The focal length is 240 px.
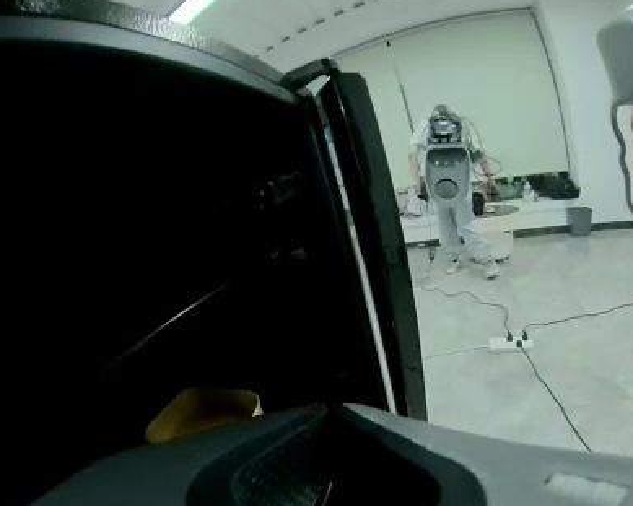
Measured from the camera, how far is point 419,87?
245.1 cm

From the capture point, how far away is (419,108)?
254.5 cm

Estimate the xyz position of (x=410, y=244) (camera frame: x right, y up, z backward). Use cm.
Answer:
(115.1, 11.2, -288.6)

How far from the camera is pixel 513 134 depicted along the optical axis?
87.82 inches

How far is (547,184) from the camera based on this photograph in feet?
7.316

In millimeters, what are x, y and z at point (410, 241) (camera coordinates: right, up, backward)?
(1133, 150, -2841)

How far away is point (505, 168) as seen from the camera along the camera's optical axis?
7.875ft

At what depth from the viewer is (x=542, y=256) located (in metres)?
1.802

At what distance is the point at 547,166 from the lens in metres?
2.181

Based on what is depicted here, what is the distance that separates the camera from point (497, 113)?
7.290ft
